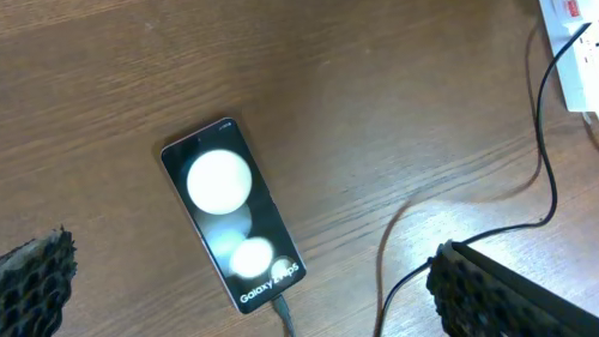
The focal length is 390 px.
**Hit the phone from its left side, as seen in the image: would it move toward the picture's middle?
(a) no
(b) yes**
b

**Is the phone farther from the right or left edge of the photo?
(a) left
(b) right**
b

